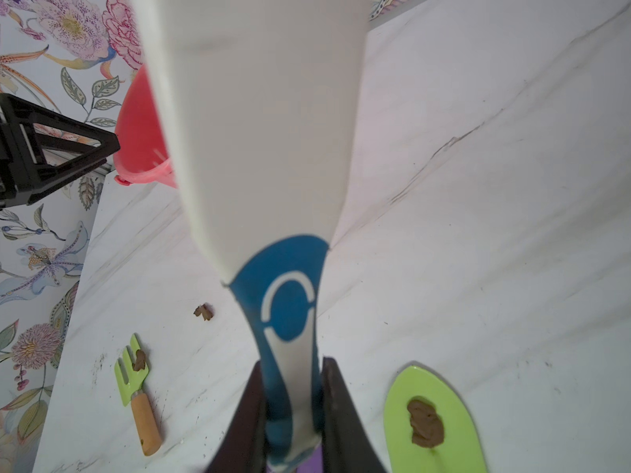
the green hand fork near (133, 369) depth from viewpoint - 0.42 metres
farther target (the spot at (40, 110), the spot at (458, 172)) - the spot at (458, 172)
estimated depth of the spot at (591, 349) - 0.23 metres
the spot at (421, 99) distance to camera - 0.34 metres
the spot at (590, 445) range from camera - 0.21 metres
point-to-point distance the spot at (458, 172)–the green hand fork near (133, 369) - 0.54 metres
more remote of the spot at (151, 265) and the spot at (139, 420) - the spot at (151, 265)
